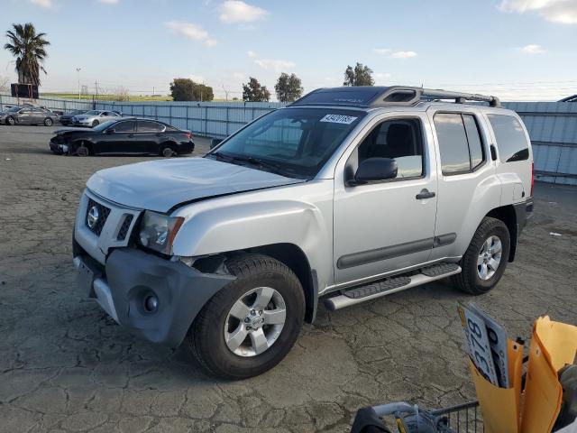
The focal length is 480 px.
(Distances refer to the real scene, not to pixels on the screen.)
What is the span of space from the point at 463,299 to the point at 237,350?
2712 millimetres

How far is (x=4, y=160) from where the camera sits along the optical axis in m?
13.6

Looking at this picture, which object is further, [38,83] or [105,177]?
[38,83]

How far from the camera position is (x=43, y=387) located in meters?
3.01

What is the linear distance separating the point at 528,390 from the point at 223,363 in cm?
192

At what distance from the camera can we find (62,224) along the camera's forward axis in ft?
22.4

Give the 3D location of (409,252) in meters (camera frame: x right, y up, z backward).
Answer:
(1.02, -0.30, -4.03)

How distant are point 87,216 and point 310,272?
1.71 metres

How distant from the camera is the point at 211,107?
2728 cm

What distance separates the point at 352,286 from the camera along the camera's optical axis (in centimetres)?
386

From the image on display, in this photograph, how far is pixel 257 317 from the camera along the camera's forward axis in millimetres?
3119

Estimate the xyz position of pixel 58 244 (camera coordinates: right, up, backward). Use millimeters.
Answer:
(-2818, -336, -5867)

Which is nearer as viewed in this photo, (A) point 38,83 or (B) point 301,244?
(B) point 301,244

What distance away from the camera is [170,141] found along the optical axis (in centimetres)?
1639

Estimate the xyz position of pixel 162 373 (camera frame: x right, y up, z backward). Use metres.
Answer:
(-0.85, -1.06, -3.25)

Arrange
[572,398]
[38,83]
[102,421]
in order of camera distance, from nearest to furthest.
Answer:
[572,398] → [102,421] → [38,83]

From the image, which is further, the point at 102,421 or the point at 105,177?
the point at 105,177

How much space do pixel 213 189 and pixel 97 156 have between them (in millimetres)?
14016

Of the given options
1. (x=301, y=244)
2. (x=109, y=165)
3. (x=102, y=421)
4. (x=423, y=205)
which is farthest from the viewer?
(x=109, y=165)

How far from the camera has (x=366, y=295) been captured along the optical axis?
365 centimetres

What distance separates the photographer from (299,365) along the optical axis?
3.42 m

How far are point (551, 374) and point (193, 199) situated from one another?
208cm

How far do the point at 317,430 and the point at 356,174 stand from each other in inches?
67.9
